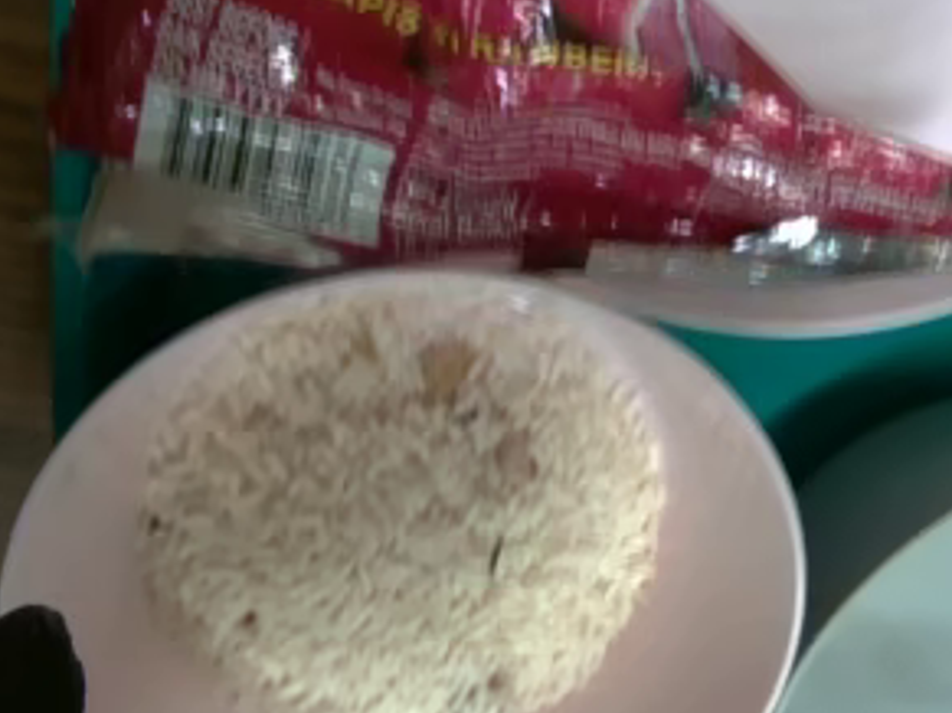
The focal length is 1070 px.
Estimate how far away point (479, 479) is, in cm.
19.0
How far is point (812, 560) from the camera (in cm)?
18.8
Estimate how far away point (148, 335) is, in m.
0.181
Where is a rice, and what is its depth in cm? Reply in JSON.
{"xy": [404, 515], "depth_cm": 18.9}
